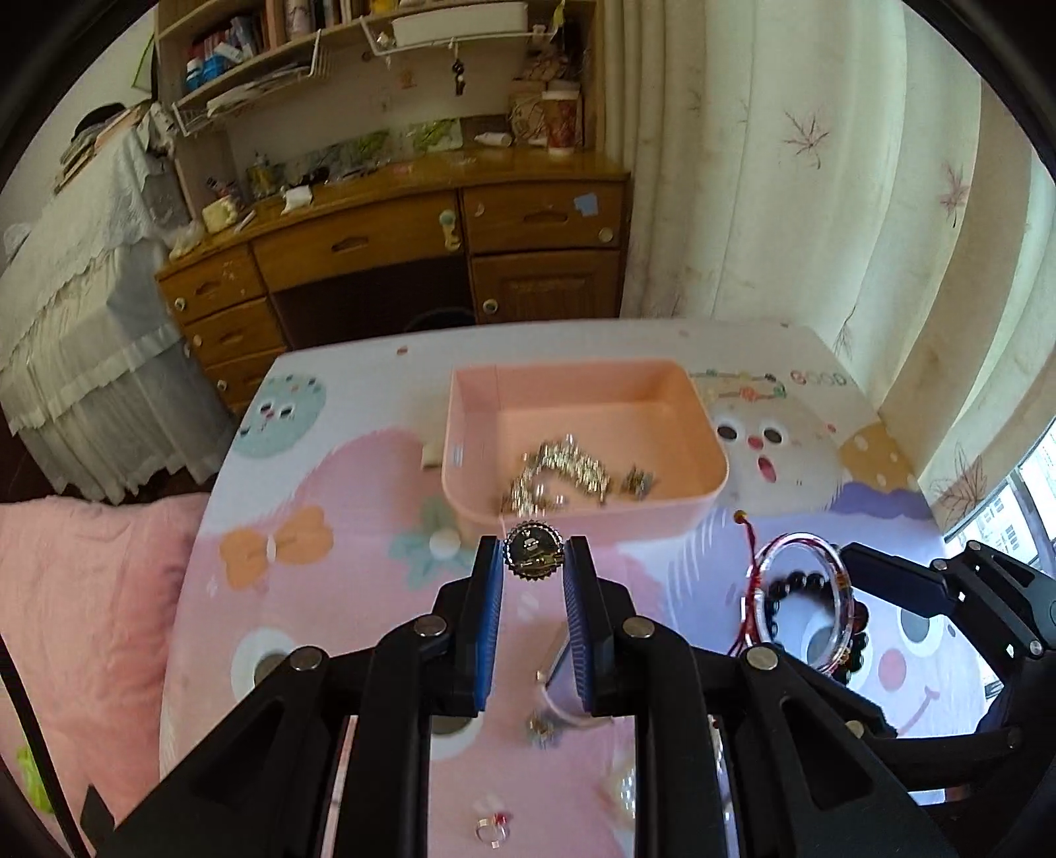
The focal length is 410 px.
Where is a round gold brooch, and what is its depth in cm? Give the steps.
Pixel: (531, 553)
Endpoints: (533, 521), (533, 580)
Apparent size = 580 - 521 = 59 px
Actual size ≈ 1.9 cm
Depth = focal length · actual size / apparent size = 410 · 1.9 / 59 = 13.2 cm
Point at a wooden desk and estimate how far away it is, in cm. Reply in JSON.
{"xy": [410, 243], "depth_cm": 75.3}
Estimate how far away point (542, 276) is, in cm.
84.3
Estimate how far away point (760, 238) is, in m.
0.355
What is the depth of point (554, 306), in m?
0.903
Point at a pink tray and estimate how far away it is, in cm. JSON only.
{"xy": [686, 508], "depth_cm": 22.2}
